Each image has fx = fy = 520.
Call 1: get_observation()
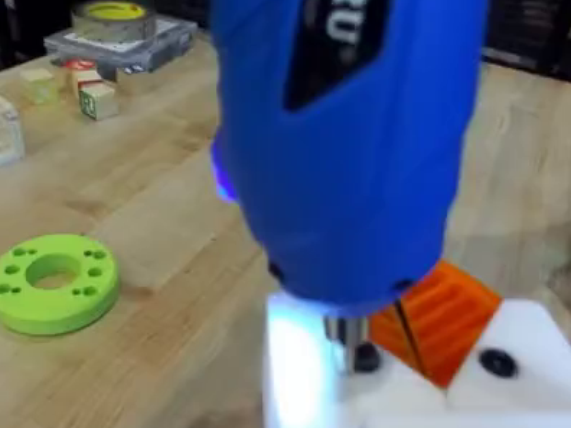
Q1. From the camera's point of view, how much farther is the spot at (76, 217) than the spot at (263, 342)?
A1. approximately 8.4 cm

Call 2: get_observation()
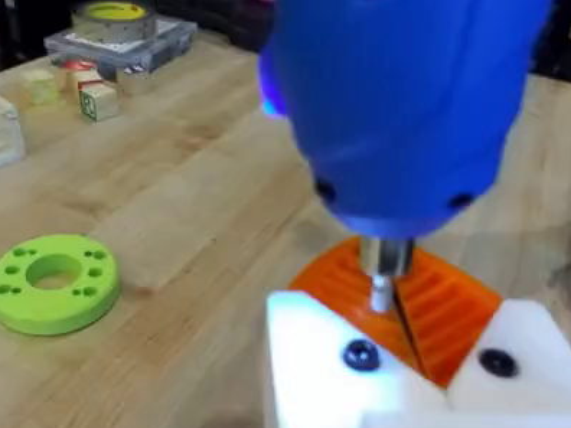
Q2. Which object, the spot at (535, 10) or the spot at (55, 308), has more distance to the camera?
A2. the spot at (55, 308)

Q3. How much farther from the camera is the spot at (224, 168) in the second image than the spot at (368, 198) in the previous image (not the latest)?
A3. 42.7 cm

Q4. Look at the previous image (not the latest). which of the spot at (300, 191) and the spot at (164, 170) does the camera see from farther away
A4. the spot at (164, 170)

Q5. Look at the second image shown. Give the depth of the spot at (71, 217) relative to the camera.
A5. approximately 44.2 cm

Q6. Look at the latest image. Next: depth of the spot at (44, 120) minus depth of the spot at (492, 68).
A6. approximately 49.0 cm

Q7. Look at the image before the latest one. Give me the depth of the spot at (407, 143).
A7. approximately 10.6 cm

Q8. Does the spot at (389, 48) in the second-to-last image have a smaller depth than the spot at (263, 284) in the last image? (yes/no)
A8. yes

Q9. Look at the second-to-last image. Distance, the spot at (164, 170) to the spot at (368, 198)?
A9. approximately 43.2 cm

